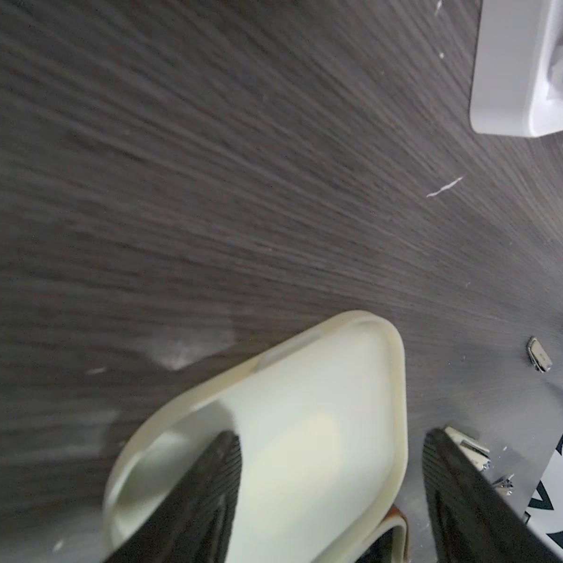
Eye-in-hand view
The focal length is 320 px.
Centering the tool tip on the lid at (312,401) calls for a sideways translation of 0.004 m left.
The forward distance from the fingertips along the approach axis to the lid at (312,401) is 0.018 m.
